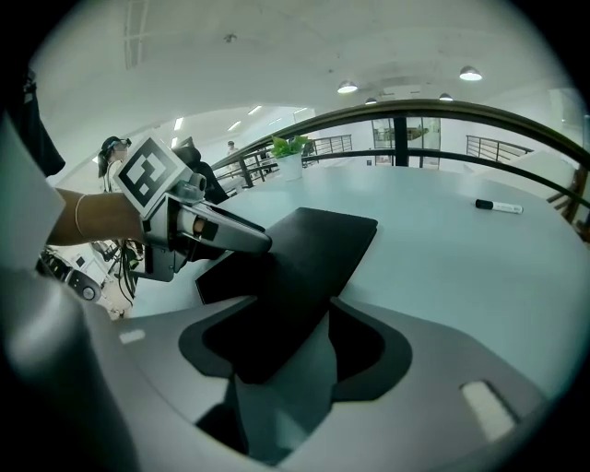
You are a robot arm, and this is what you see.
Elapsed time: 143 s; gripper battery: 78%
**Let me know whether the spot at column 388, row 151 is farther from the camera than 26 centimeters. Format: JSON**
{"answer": true}

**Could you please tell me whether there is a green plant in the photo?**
Yes, there is.

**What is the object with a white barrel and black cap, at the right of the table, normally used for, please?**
Writing or drawing

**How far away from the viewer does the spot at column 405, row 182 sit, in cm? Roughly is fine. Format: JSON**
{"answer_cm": 30}

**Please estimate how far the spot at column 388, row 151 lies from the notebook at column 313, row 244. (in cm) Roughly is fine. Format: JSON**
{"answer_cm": 73}

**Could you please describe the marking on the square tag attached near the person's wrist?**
It has a blocky black-and-white pattern, like a fiducial marker.

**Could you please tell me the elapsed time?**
143 s

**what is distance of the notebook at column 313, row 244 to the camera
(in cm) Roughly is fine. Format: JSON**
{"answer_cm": 14}

